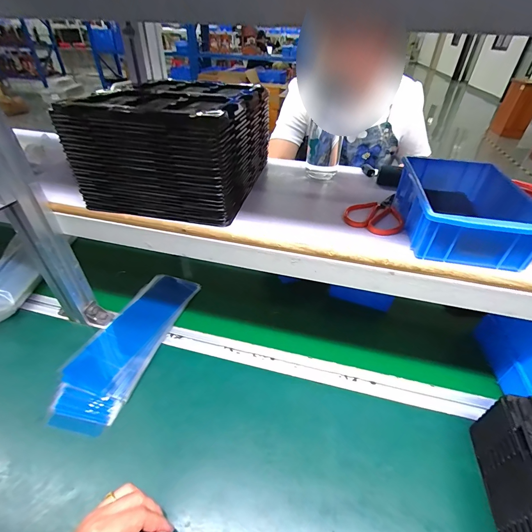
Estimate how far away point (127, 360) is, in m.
0.52
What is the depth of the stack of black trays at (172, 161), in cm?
45.6
